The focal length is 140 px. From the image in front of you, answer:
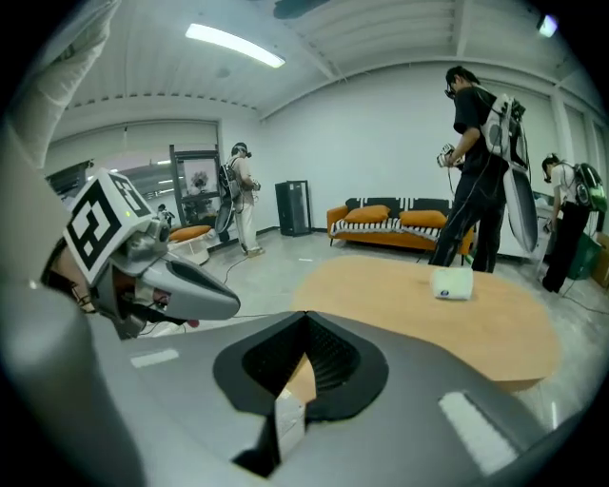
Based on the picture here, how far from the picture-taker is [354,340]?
2.54 inches

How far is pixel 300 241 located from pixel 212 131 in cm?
276.4

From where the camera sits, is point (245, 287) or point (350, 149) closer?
point (245, 287)

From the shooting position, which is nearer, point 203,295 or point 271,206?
point 203,295

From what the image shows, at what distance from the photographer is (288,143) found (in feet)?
8.077

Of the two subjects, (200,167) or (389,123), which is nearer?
(389,123)

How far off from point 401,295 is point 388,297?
0.151 ft

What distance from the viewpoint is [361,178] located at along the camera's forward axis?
198.6 centimetres

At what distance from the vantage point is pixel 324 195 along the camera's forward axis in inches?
96.42

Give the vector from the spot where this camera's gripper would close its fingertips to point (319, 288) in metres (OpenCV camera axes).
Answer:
(0.053, 0.122, 0.411)

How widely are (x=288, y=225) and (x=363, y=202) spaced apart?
141.2 centimetres

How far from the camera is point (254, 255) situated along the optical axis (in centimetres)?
201.3

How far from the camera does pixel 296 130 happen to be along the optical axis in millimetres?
2278

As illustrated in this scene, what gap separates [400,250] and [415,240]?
357 millimetres

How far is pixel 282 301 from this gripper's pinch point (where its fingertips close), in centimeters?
108.8

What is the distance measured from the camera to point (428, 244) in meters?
1.198

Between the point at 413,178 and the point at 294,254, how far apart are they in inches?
75.55

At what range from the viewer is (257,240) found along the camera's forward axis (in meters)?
2.771

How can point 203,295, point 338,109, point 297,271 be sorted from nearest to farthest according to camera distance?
point 203,295 < point 297,271 < point 338,109

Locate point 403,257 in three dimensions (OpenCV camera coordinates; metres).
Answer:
(1.108, 0.178, 1.457)

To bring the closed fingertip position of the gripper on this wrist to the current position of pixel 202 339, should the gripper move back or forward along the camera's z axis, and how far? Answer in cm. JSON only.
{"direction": "back", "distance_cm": 5.2}

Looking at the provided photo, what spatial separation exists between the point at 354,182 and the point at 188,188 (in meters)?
2.902

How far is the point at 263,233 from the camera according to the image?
3184 mm

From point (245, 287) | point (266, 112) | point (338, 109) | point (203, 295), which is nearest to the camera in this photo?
point (203, 295)

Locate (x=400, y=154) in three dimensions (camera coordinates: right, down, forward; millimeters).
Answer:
(1245, -1167, 1549)

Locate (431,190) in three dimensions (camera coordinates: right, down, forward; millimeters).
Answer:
(1622, -665, 1467)

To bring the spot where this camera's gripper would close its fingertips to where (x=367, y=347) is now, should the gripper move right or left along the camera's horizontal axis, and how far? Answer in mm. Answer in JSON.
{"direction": "right", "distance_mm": 37}
